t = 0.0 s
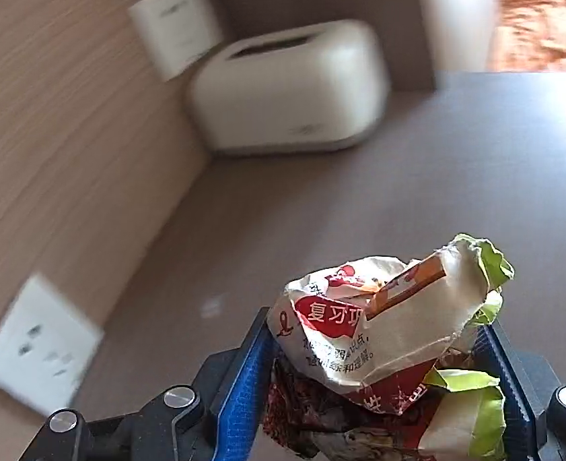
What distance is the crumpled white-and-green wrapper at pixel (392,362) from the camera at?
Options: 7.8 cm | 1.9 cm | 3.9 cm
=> 7.8 cm
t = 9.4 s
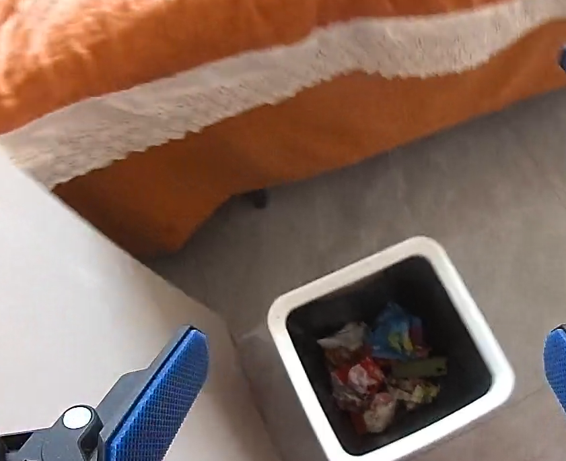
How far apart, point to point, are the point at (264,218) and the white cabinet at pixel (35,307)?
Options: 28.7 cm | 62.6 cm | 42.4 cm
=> 62.6 cm
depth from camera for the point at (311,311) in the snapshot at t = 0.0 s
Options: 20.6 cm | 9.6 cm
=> 9.6 cm
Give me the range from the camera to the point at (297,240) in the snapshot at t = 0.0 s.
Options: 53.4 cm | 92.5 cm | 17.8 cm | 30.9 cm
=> 30.9 cm
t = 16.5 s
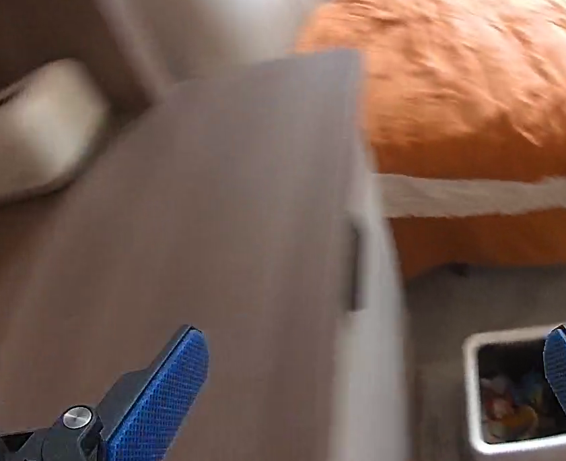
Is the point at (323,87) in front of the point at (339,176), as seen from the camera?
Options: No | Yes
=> No
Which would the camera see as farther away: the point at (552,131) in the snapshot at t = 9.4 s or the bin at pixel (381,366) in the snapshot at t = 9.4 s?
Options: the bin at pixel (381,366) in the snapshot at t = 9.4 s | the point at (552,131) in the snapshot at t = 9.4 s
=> the point at (552,131) in the snapshot at t = 9.4 s
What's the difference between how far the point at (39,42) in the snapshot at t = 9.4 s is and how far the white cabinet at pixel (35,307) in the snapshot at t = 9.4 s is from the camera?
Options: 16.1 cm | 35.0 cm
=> 16.1 cm
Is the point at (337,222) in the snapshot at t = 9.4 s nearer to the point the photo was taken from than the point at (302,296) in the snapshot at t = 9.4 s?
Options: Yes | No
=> No
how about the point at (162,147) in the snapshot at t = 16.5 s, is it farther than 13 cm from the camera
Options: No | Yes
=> Yes
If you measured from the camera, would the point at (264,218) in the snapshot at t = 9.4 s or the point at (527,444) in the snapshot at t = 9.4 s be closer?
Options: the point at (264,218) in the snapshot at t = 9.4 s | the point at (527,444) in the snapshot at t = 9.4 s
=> the point at (527,444) in the snapshot at t = 9.4 s
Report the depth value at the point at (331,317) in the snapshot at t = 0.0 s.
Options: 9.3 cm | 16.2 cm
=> 9.3 cm
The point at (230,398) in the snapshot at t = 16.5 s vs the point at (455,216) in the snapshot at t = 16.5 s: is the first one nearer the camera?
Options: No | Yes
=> Yes
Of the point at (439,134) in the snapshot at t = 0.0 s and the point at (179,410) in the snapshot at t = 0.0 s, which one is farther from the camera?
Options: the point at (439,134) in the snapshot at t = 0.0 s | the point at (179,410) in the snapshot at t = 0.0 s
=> the point at (439,134) in the snapshot at t = 0.0 s
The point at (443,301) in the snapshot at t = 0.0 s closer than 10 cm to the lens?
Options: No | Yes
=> Yes
